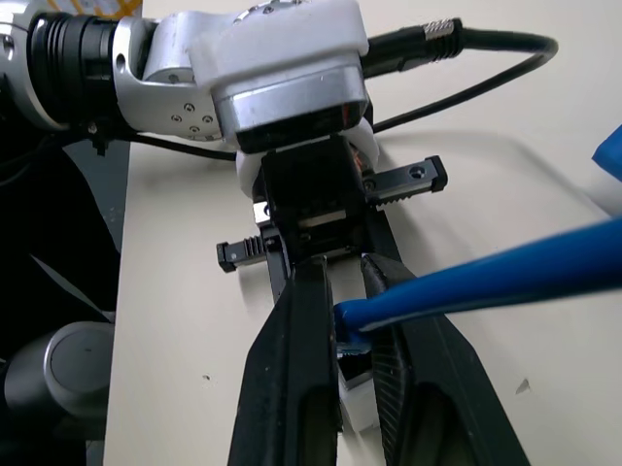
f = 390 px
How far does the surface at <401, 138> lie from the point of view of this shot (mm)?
218
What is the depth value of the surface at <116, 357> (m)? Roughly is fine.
0.20
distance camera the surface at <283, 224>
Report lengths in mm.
144
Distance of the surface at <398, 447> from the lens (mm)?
66
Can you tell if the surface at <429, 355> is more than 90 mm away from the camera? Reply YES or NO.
NO
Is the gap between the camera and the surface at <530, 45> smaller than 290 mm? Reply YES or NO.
YES
